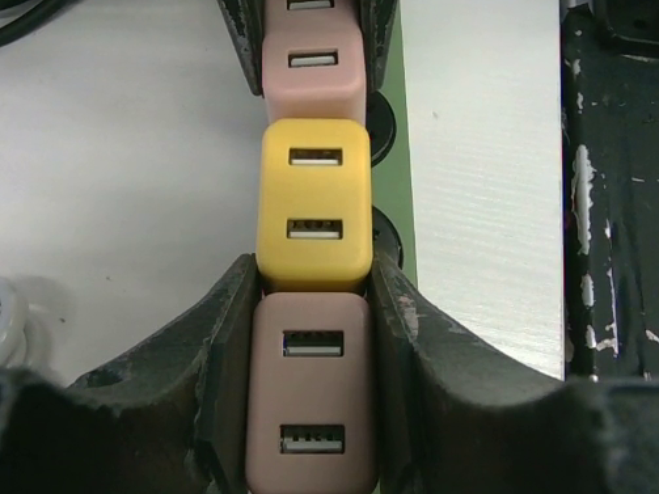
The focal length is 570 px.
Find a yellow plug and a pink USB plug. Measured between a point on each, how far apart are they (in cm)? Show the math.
Yellow plug: pixel (316, 160), depth ≈ 13.4 cm
Pink USB plug: pixel (312, 429), depth ≈ 10.9 cm
Difference in the image plane ≈ 5.3 cm
Depth difference = 13.4 - 10.9 = 2.5 cm
Distance = sqrt(difference in the image plane^2 + depth difference^2) = sqrt(5.3^2 + 2.5^2) = 5.9 cm
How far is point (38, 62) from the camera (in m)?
0.250
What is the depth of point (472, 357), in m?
0.081
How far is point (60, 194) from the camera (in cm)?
22.0
